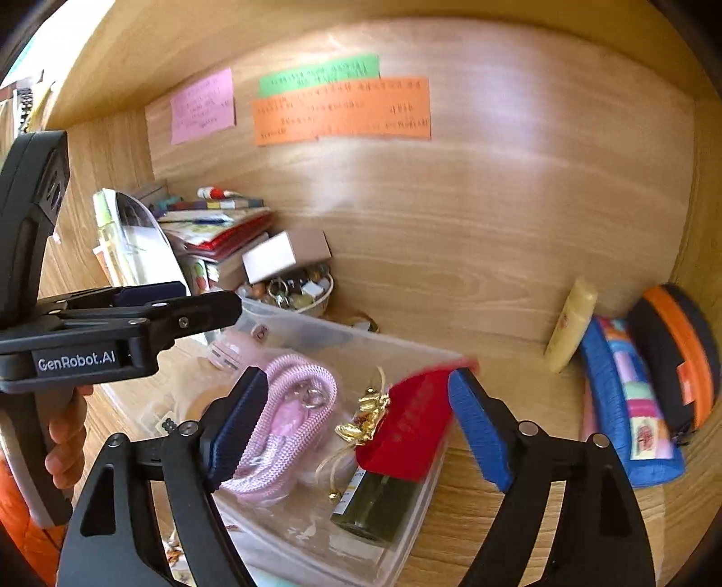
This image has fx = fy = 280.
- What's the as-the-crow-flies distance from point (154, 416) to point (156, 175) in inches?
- 16.2 inches.
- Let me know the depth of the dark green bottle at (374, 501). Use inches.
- 5.2 inches.
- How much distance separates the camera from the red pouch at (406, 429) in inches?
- 5.8 inches.
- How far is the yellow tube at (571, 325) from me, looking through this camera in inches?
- 8.3 inches.
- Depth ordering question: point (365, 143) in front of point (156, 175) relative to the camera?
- Yes.
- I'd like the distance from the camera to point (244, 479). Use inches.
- 5.3 inches.
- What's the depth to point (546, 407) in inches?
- 8.3 inches.
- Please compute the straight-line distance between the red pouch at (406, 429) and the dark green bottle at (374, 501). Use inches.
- 1.9 inches.
